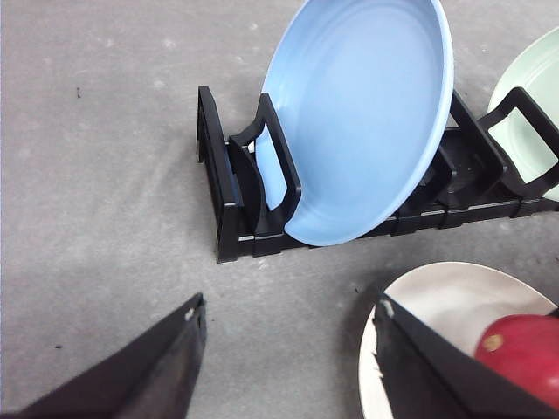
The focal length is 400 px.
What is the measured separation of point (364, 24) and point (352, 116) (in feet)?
0.22

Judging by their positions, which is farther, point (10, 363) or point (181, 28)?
point (181, 28)

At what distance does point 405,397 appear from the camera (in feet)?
0.33

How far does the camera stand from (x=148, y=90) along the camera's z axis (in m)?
0.41

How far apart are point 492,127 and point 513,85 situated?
54mm

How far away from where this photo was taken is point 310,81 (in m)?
0.35

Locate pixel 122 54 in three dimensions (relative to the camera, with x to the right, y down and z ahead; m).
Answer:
(-0.183, -0.169, 0.435)

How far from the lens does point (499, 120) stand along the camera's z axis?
17.01 inches

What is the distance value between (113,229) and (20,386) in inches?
4.77

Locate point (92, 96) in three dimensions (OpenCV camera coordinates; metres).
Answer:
(-0.195, -0.111, 0.392)

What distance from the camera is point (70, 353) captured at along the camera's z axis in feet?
0.86

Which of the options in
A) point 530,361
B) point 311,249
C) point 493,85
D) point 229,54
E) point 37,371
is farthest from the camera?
point 493,85

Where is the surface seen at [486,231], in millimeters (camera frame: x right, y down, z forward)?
(193, 23, 394)

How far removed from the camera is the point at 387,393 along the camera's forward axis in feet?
0.37

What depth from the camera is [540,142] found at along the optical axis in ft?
1.39

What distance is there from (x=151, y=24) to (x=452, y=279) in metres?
0.44

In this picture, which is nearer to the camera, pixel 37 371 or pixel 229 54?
pixel 37 371

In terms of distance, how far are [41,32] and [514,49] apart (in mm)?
638

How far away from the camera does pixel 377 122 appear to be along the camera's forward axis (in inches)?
10.99

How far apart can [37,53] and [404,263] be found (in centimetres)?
42.4

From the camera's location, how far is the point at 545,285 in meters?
0.37

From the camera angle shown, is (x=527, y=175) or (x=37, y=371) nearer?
(x=37, y=371)

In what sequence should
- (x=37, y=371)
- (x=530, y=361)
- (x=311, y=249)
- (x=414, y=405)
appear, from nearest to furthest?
(x=414, y=405) < (x=530, y=361) < (x=37, y=371) < (x=311, y=249)
